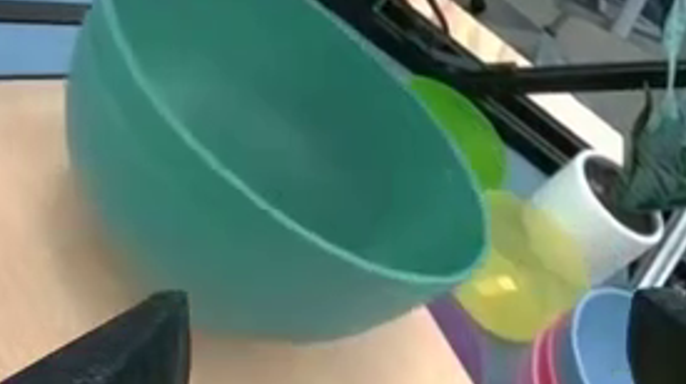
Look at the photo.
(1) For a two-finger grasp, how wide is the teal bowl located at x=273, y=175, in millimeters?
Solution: Around 123 millimeters.
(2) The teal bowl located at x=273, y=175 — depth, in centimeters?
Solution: Around 31.4 centimeters.
